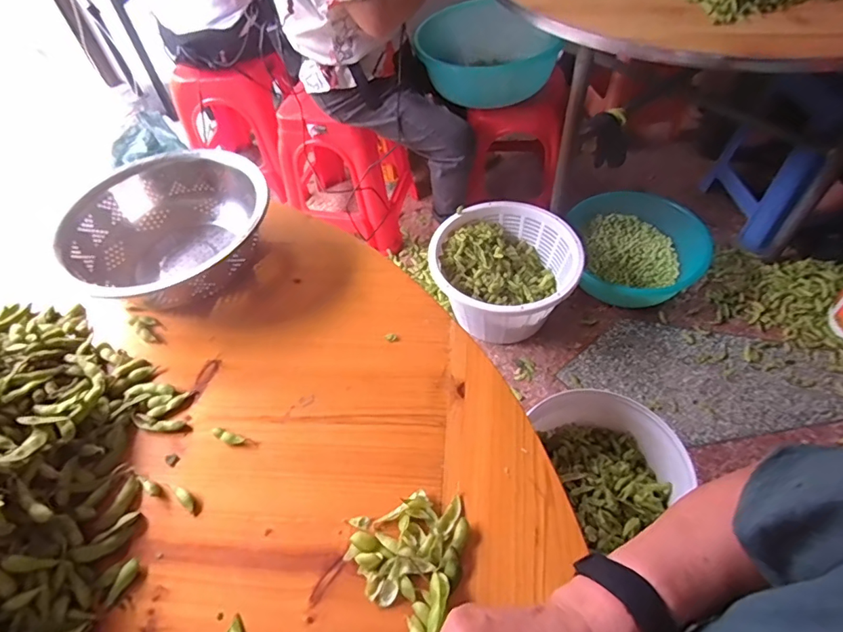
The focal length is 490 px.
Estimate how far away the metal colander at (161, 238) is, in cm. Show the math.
Endpoints: (56, 227), (259, 226)
Real size ≈ 24.5 cm
Size in the image = √((259 - 56)² + (227 - 226)²) = 203 px
Distance from the camera = focal length × real size / size in the image = 490 × 24.5 / 203 = 59.1 cm
